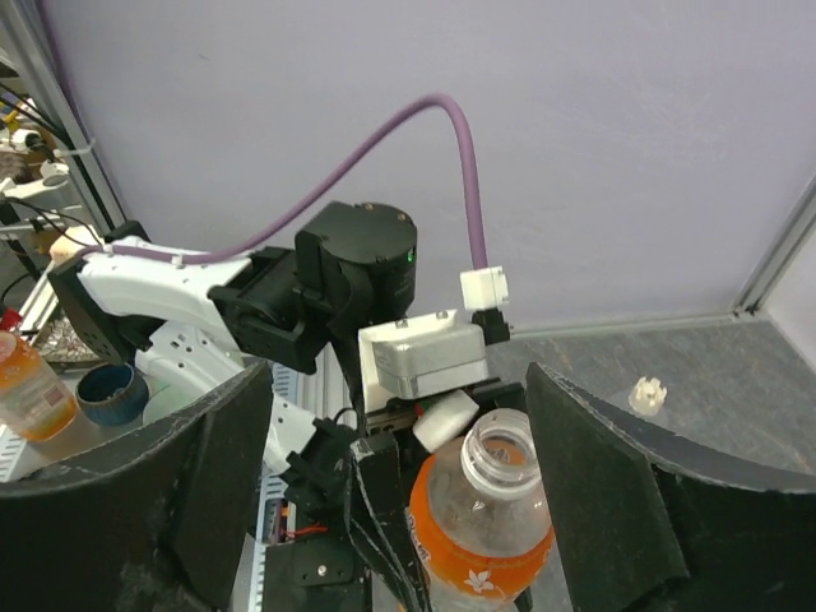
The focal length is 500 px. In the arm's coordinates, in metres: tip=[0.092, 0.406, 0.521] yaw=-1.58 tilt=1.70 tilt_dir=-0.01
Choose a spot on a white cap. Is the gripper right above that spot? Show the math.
White cap: pixel (446, 420)
Going straight down, the gripper lands at: (401, 563)
Offset right in the image: about 0.021 m
Offset up in the image: about 0.034 m
Image right, in the arm's axes = (cos(yaw), sin(yaw)) = (cos(-1.58), sin(-1.58)) = (-0.009, -1.000)
Image up, in the arm's axes = (-sin(yaw), cos(yaw)) = (1.000, -0.009)
Move = offset right * image right + offset up * image up = 0.021 * (-0.009, -1.000) + 0.034 * (1.000, -0.009) = (0.034, -0.021) m
Target = tip + move = (0.092, 0.406) + (0.034, -0.021) = (0.126, 0.385) m
Length of the move = sqrt(0.034^2 + (-0.021)^2) = 0.040 m
Lined up (within 0.02 m)? 0.040 >= 0.02, so no
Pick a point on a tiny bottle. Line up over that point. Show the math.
Tiny bottle: pixel (480, 525)
Going straight down, the gripper lands at: (401, 563)
Offset right in the image: about 0.031 m
Offset up in the image: about -0.011 m (measured in the arm's xy plane; from this camera angle, the point appears above the landing spot)
Image right, in the arm's axes = (cos(yaw), sin(yaw)) = (cos(-1.58), sin(-1.58)) = (-0.009, -1.000)
Image up, in the arm's axes = (-sin(yaw), cos(yaw)) = (1.000, -0.009)
Move = offset right * image right + offset up * image up = 0.031 * (-0.009, -1.000) + (-0.011) * (1.000, -0.009) = (-0.011, -0.031) m
Target = tip + move = (0.092, 0.406) + (-0.011, -0.031) = (0.081, 0.375) m
Length of the move = sqrt((-0.011)^2 + (-0.031)^2) = 0.033 m
Lined up before the move (within 0.02 m)? 0.033 >= 0.02, so no
